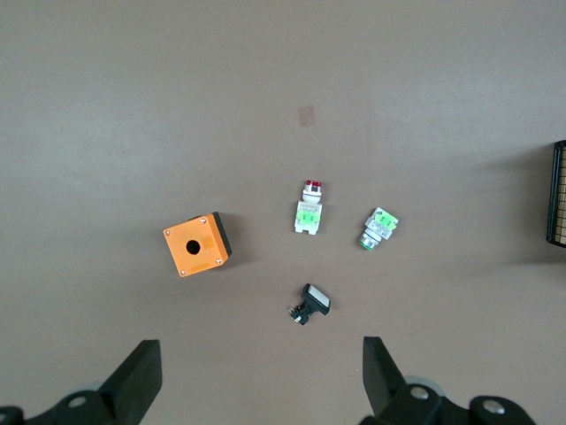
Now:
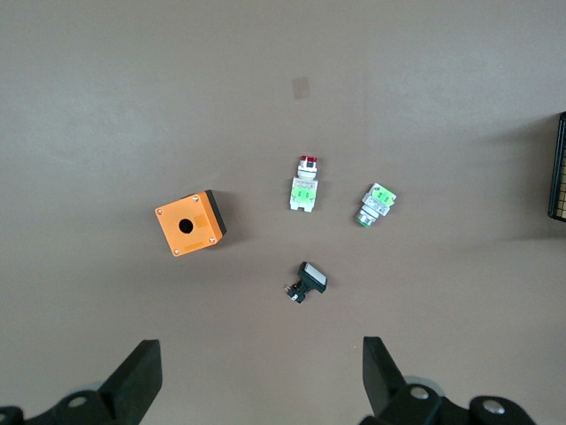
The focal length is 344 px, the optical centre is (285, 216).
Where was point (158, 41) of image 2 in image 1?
[171, 70]
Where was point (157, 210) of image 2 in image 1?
[166, 231]
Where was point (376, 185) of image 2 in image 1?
[378, 209]
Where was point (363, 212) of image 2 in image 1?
[365, 235]
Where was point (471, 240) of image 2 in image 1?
[472, 264]
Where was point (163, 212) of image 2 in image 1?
[171, 233]
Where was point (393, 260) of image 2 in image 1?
[396, 283]
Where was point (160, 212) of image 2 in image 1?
[168, 233]
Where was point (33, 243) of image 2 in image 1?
[41, 262]
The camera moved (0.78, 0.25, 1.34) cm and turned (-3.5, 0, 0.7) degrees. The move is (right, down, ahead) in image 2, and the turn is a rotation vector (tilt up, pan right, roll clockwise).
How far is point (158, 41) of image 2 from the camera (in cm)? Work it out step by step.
Same point in image 1: (171, 70)
Lens distortion: small
Corrected for the turn = (171, 70) rotated by (3.5, 0, -0.7) degrees = (166, 46)
Parallax in x = 166 − 158 = 8 px, too small to triangulate
Depth ≈ 50.5 cm
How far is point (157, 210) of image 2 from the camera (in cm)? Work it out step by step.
Same point in image 1: (166, 231)
Lens distortion: small
Corrected for the turn = (166, 231) rotated by (3.5, 0, -0.7) degrees = (166, 211)
Parallax in x = 166 − 157 = 9 px, too small to triangulate
Depth ≈ 49.4 cm
